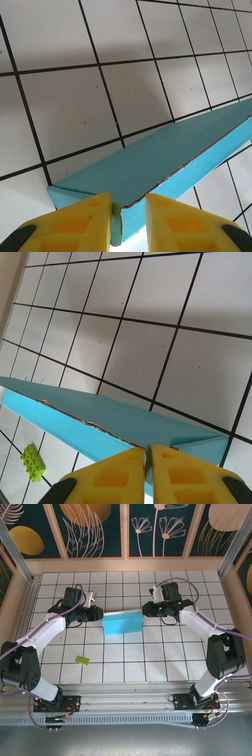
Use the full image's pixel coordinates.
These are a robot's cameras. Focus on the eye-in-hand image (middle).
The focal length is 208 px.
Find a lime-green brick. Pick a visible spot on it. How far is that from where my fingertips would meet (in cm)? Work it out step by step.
Where the fingertips would meet: at (147, 456), depth ≈ 9.3 cm
Lime-green brick: at (32, 462), depth ≈ 36.8 cm
Ahead = object depth - fingertip depth = 36.8 - 9.3 = 27.5 cm
Right of the fingertips ≈ -20.1 cm
Down from the fingertips ≈ 11.3 cm
Straight-line distance = sqrt(ahead^2 + right^2 + down^2) = sqrt(27.5^2 + (-20.1)^2 + 11.3^2) = 35.9 cm
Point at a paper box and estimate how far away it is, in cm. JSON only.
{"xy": [112, 422], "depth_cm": 12.0}
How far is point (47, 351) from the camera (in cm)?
42.2
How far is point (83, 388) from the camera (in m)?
0.34
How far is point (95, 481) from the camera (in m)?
0.07
